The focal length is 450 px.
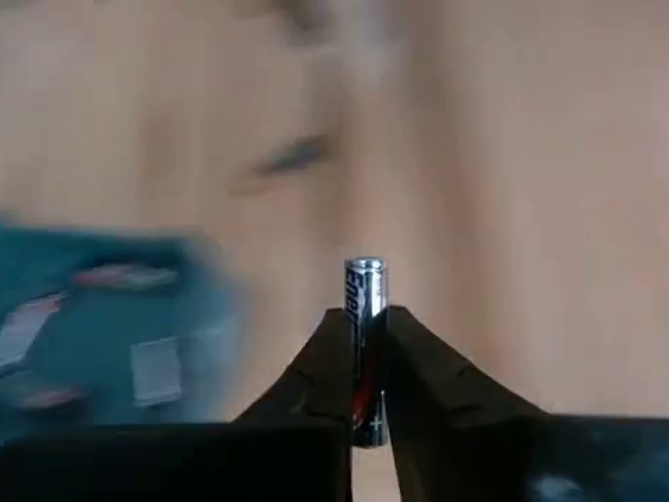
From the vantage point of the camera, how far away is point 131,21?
0.305 m

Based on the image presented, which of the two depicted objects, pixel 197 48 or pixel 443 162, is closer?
pixel 443 162

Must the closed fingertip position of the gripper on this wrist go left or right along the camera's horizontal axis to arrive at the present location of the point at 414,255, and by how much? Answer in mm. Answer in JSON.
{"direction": "right", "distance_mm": 31}

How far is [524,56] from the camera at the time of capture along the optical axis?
23.9 cm

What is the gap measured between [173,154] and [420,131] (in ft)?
0.473

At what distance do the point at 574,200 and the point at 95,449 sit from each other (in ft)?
0.742

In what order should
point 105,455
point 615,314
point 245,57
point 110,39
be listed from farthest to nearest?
point 110,39, point 245,57, point 615,314, point 105,455

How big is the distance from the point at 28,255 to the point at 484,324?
237mm

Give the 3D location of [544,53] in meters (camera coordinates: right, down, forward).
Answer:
(0.109, -0.103, 0.237)

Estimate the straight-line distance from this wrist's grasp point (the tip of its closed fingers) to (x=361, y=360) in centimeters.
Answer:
2.1

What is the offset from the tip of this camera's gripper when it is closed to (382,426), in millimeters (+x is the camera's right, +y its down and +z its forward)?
(1, 15, -21)

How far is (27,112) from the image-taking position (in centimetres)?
30.1

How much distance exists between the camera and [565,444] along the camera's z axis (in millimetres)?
34

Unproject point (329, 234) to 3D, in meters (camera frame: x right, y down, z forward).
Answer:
(-0.003, -0.008, 0.233)

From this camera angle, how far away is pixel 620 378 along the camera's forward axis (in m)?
0.190

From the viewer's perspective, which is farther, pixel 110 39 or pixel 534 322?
pixel 110 39

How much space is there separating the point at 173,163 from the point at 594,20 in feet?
0.794

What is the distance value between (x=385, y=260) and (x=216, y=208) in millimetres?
99

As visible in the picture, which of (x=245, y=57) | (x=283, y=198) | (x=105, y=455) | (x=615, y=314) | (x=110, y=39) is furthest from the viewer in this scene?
(x=110, y=39)

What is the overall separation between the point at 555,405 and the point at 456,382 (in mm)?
151

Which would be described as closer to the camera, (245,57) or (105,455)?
(105,455)

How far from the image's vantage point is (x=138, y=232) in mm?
257

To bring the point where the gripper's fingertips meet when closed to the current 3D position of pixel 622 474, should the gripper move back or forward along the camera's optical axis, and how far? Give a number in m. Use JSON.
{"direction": "back", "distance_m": 0.074}

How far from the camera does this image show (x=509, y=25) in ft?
0.805

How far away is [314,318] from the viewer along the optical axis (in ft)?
0.732

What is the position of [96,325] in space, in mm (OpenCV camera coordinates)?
(-129, 41, 241)

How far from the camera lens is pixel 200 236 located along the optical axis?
9.75 inches
